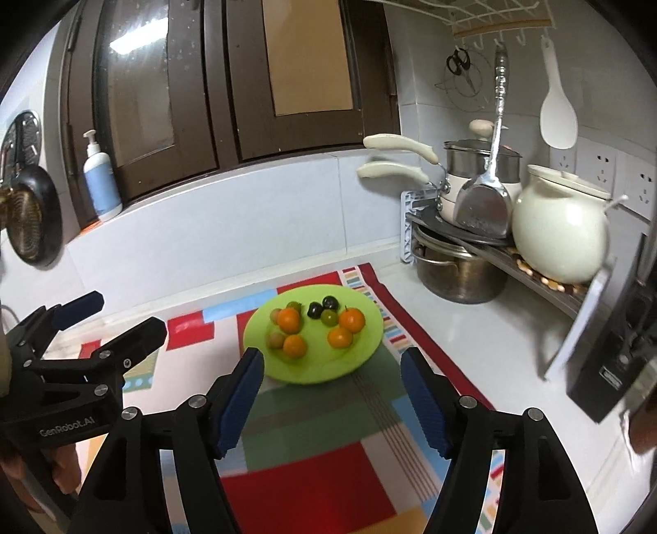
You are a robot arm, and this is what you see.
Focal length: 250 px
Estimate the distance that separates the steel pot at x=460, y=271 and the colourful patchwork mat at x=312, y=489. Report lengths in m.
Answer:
0.384
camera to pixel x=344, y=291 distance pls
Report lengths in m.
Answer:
0.463
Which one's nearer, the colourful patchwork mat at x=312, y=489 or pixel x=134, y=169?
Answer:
colourful patchwork mat at x=312, y=489
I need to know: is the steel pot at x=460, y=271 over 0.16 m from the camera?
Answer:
yes
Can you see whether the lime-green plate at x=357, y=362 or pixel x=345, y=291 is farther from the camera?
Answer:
pixel x=345, y=291
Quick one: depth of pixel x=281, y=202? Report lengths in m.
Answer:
0.436
